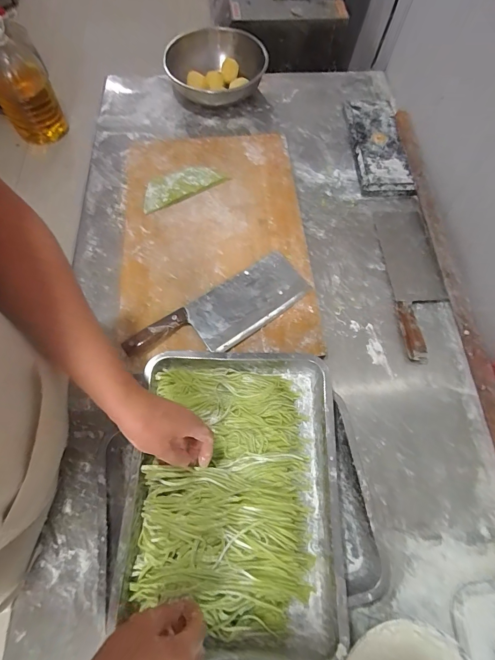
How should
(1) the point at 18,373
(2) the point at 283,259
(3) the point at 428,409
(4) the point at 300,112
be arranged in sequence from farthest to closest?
(4) the point at 300,112, (2) the point at 283,259, (3) the point at 428,409, (1) the point at 18,373

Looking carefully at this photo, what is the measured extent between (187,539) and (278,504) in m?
0.127

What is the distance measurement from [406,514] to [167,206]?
731 millimetres

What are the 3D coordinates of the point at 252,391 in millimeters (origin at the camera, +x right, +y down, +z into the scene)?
(9, 95, 548)

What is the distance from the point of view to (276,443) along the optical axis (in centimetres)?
52.5

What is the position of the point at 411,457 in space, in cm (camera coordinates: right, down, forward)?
(27.4, 21.1, 58.1)

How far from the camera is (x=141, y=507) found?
1.624ft

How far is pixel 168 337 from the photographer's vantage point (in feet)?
2.080

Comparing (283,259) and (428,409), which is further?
(283,259)

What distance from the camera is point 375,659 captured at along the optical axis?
0.461m

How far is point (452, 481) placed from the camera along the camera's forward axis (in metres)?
0.571

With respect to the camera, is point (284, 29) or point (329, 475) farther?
point (284, 29)

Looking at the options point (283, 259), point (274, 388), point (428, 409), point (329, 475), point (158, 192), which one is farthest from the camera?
point (158, 192)

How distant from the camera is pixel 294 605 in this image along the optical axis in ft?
1.530

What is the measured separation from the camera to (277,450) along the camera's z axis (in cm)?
52.4

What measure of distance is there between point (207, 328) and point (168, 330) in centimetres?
6.9

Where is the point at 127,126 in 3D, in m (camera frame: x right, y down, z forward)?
(-0.316, -0.541, 0.922)

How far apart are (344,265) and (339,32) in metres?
0.849

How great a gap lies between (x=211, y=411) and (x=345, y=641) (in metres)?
0.322

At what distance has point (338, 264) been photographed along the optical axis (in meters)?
0.729

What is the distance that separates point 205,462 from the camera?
0.486m

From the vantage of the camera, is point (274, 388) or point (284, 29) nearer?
point (274, 388)

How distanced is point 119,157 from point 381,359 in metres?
0.773
